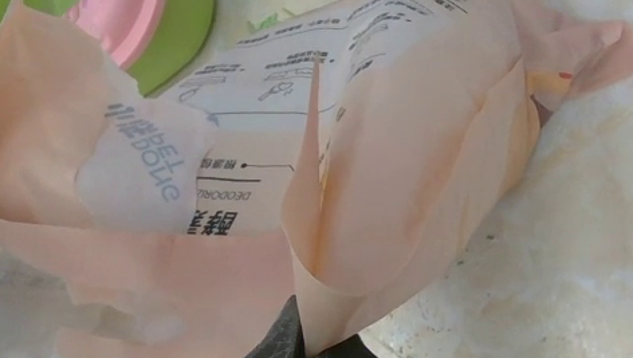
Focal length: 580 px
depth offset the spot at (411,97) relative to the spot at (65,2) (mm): -432
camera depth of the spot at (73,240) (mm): 188
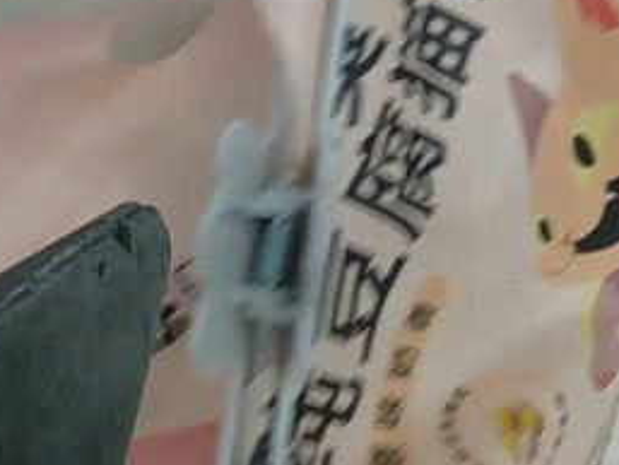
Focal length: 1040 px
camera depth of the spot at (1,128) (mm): 245
